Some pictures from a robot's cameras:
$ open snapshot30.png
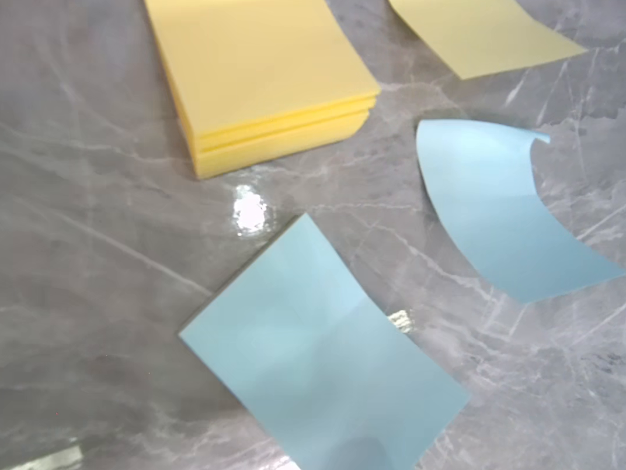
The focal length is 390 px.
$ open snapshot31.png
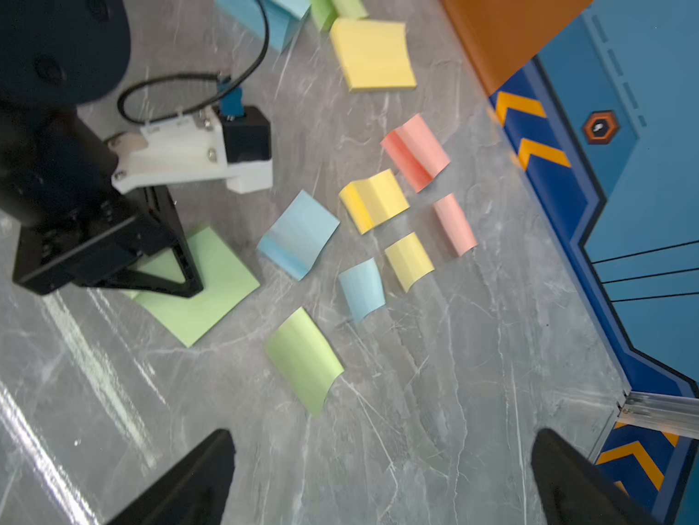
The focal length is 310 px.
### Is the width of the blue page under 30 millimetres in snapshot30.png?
no

